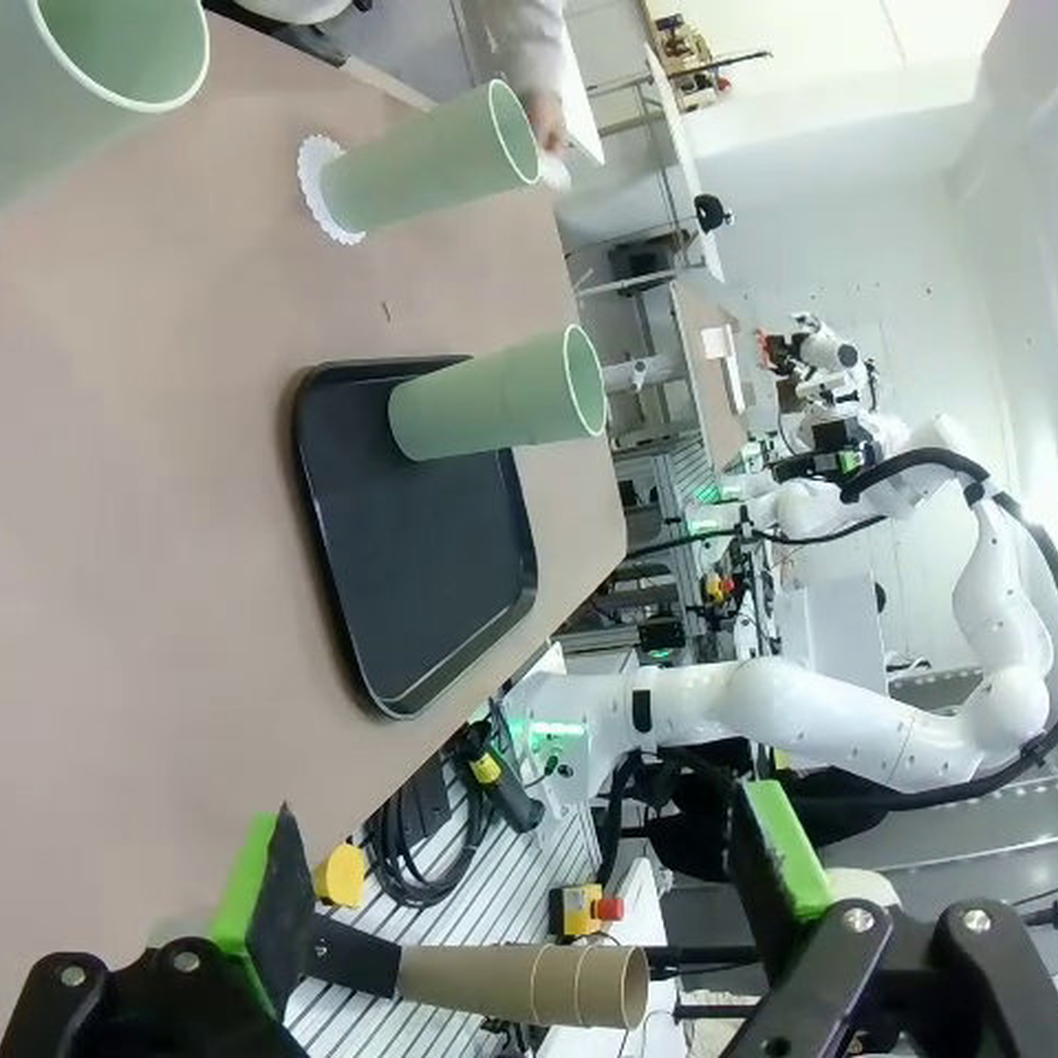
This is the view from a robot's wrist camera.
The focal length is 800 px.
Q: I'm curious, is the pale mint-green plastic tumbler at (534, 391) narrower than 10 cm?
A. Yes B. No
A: A
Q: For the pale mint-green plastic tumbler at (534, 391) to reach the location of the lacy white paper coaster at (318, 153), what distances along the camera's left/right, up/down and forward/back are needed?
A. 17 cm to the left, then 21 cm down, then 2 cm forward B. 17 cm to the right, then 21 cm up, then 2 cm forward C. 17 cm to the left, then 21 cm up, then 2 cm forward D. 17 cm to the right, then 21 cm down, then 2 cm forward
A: C
